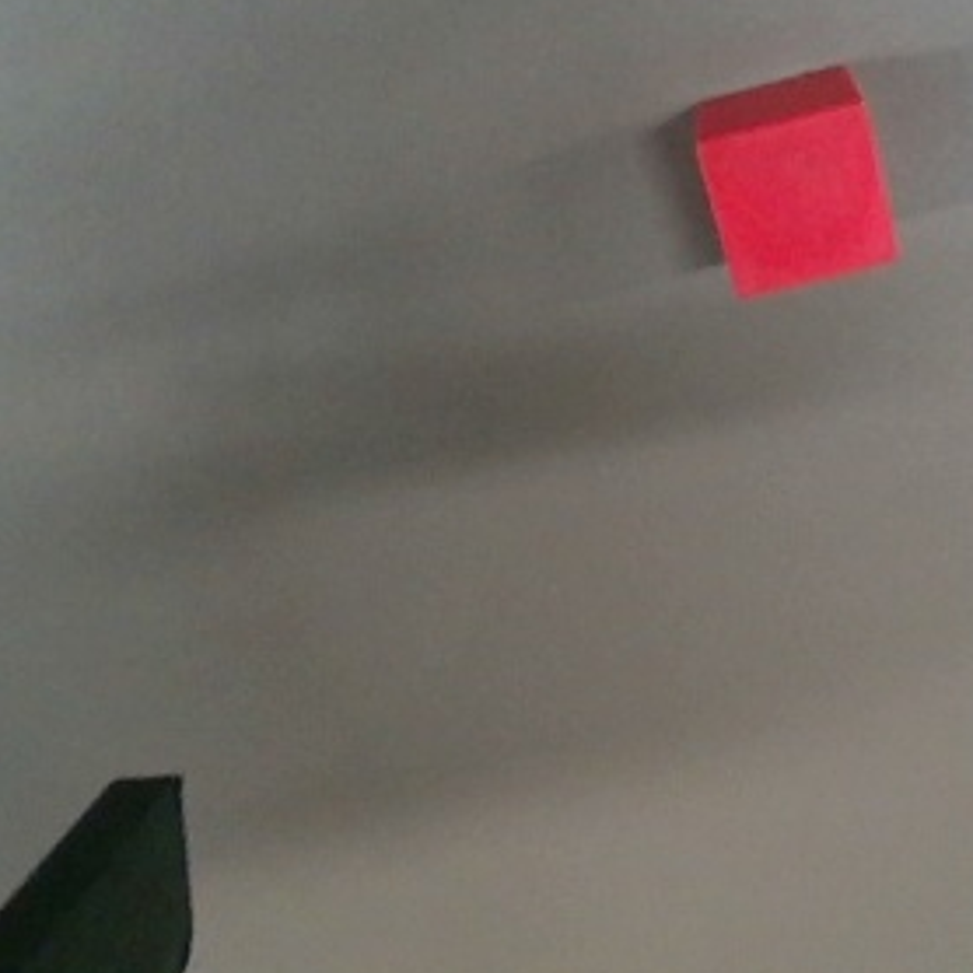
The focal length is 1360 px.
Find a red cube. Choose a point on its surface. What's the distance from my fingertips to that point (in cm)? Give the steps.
Where the fingertips would meet: at (587, 793), depth ≈ 16.4 cm
Red cube: at (789, 152), depth ≈ 27.7 cm
Ahead = object depth - fingertip depth = 27.7 - 16.4 = 11.3 cm
Right of the fingertips ≈ 3.4 cm
Down from the fingertips ≈ -9.0 cm
Total distance = √(ahead² + right² + down²) = √(11.3² + 3.4² + (-9.0)²) = 14.8 cm
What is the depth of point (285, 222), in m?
0.318
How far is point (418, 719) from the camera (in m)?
0.371
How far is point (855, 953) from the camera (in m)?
0.402
